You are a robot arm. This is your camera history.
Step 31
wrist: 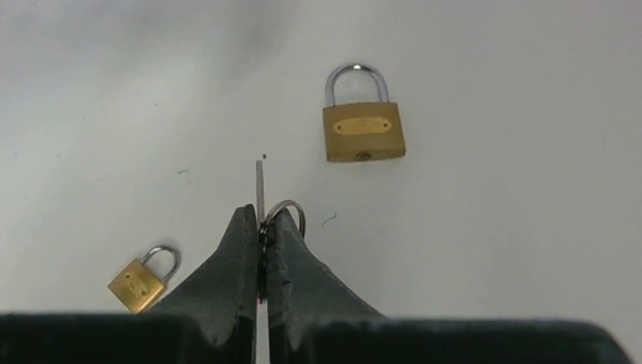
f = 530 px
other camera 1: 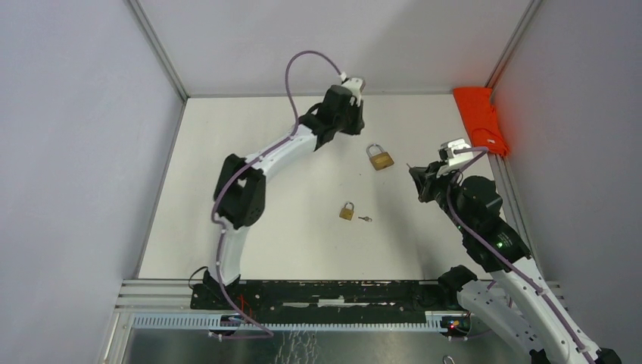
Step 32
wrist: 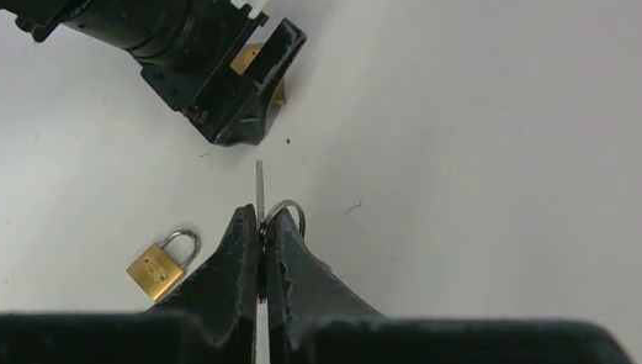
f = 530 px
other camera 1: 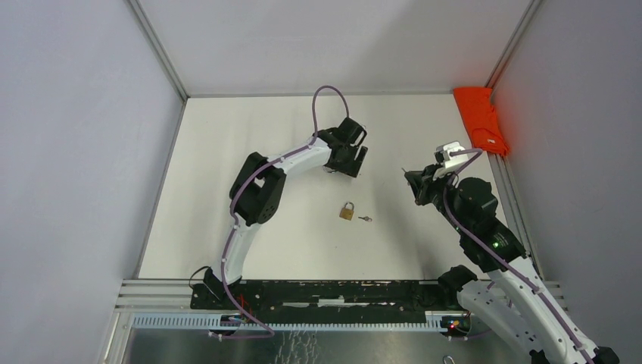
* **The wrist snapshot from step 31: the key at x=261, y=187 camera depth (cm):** 45.7
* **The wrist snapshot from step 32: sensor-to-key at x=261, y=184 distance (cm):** 43.4
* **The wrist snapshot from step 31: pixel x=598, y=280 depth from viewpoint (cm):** 42.1
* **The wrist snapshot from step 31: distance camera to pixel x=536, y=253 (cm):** 43.0
